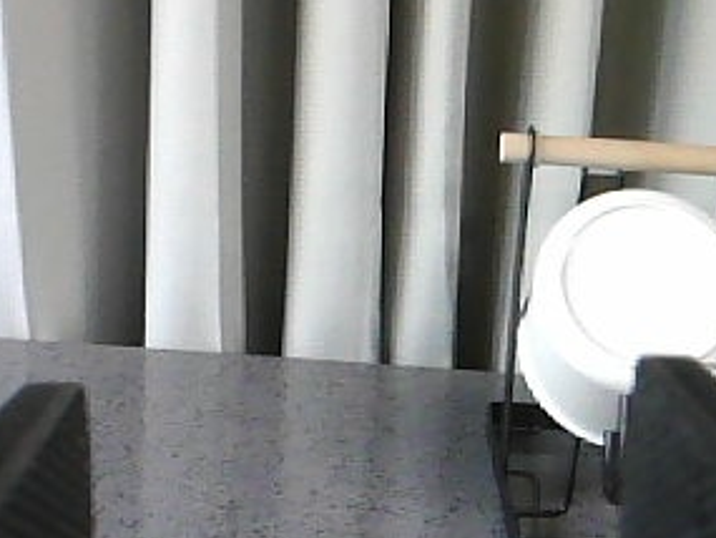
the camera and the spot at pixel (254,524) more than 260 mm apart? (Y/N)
Y
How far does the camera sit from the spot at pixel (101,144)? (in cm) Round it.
73 cm
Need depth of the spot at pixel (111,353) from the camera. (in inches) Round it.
29 in
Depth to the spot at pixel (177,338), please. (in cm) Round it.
75 cm
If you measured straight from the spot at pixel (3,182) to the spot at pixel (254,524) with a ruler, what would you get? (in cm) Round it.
26 cm
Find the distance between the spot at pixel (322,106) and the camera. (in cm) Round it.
69 cm
